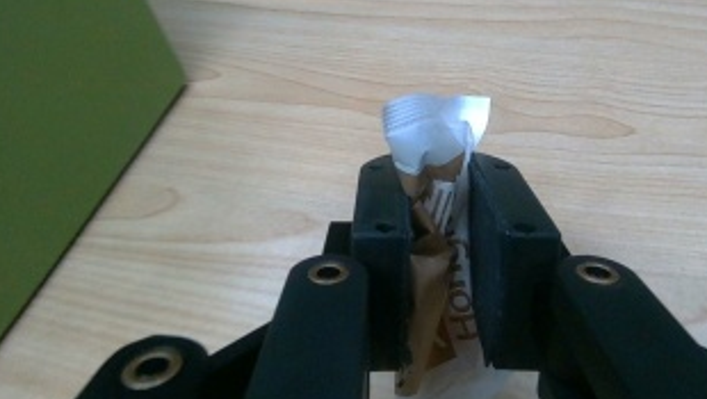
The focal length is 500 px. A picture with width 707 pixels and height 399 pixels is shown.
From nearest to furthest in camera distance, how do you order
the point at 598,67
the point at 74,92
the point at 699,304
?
the point at 699,304 → the point at 74,92 → the point at 598,67

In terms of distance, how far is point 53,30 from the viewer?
0.148m

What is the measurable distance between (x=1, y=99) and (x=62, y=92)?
1.9 centimetres

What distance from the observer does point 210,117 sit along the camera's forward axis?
198mm

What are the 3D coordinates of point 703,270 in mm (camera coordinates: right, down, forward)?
(97, 20, 131)

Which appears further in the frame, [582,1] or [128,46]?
[582,1]

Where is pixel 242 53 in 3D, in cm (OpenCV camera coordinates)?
(-4.9, -6.5, 22.0)

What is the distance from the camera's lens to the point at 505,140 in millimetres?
169

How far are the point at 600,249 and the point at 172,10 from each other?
0.737 ft

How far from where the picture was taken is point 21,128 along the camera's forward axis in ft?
0.476

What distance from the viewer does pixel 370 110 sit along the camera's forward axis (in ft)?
0.614

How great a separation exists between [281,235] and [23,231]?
0.244ft

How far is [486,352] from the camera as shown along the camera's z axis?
0.273 ft

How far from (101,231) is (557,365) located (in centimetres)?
15.2

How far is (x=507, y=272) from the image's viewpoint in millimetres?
76

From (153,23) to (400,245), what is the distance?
15.3cm

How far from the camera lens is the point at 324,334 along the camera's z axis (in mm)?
62

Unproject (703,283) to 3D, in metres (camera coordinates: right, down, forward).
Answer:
(0.095, 0.023, 0.129)

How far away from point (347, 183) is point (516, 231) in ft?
0.318

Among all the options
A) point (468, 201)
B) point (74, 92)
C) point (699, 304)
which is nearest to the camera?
point (468, 201)

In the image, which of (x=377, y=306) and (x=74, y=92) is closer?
(x=377, y=306)

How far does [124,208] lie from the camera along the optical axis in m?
0.176

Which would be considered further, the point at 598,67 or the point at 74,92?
the point at 598,67
